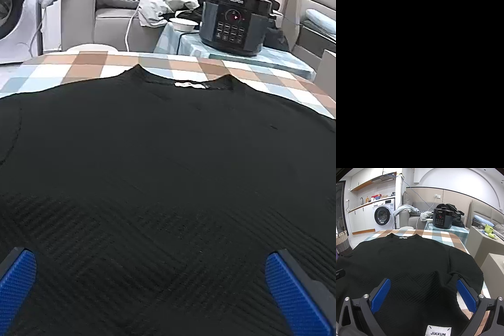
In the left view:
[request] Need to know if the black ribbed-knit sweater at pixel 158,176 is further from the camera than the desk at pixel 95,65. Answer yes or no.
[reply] No.
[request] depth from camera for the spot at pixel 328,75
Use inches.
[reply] 37.2 inches.
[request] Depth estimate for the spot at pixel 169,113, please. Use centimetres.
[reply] 42.5 centimetres.
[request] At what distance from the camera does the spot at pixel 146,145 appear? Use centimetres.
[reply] 35.5 centimetres.
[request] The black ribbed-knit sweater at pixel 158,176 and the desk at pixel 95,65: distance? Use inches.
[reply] 15.9 inches.
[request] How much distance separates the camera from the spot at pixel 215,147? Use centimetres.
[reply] 37.4 centimetres.
